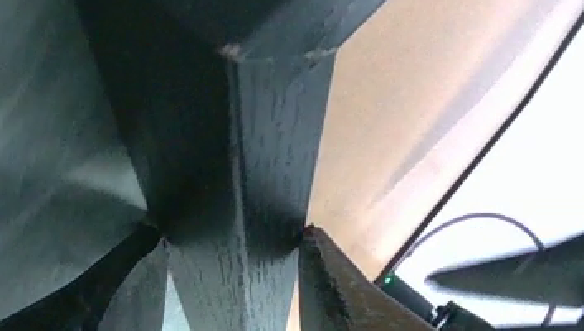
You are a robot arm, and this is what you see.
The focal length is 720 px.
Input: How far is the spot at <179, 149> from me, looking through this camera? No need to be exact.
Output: That's 0.09 m.
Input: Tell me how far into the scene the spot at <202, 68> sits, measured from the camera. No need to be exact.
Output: 0.07 m from the camera.
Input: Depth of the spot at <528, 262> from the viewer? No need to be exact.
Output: Maybe 0.23 m.
